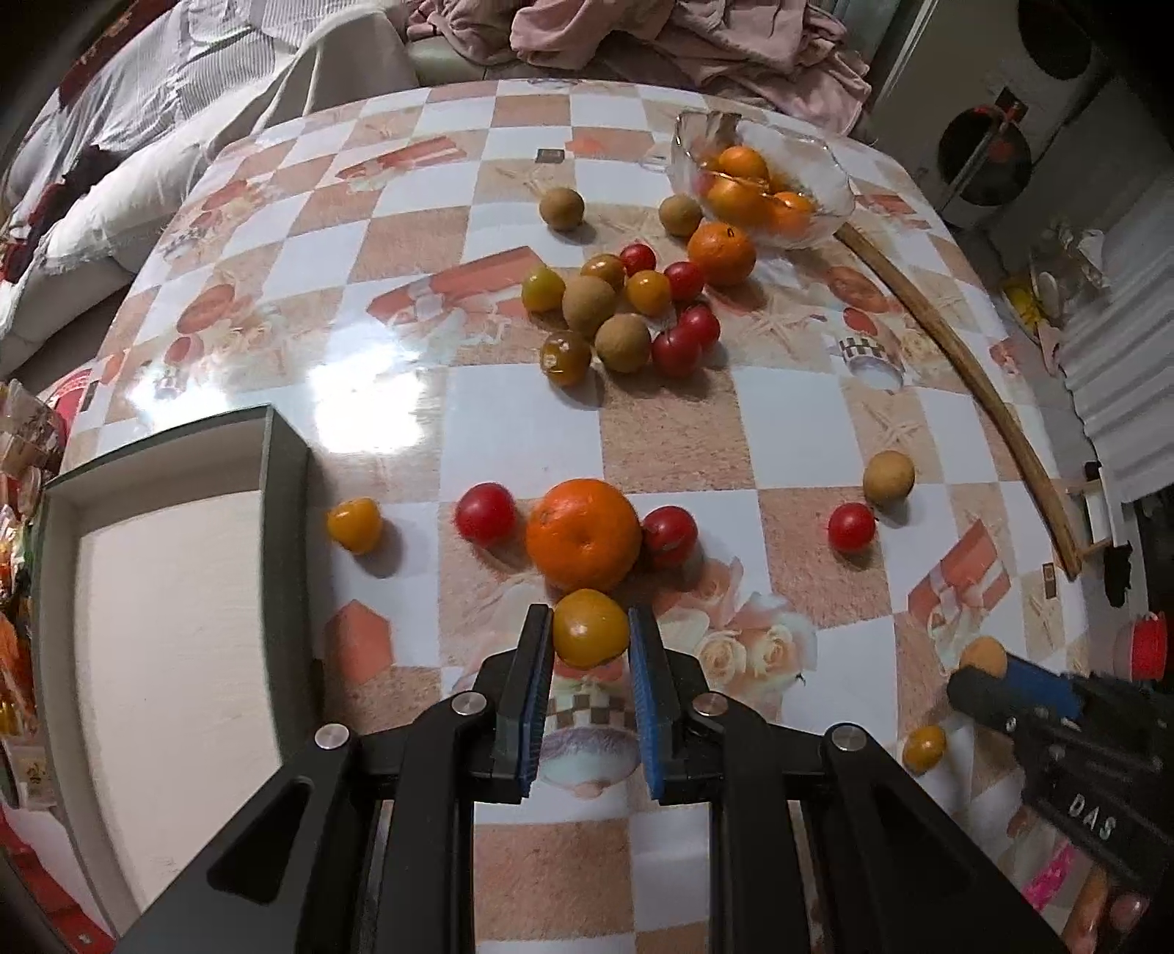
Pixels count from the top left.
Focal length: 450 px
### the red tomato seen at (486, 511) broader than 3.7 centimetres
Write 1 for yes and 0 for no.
0

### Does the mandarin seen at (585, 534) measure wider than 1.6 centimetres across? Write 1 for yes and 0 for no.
1

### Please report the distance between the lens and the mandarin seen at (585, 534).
14.0 centimetres

